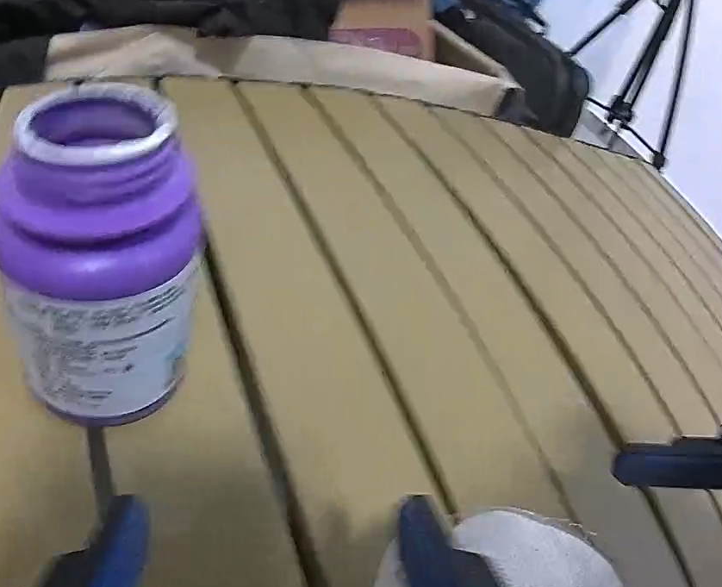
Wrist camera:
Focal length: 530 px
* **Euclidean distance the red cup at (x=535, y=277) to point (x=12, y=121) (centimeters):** no red cup in this image
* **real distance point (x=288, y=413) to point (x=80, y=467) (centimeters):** 7.8
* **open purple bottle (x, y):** (x=97, y=269)
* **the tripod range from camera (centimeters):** 89.9
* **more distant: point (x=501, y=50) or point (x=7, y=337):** point (x=501, y=50)
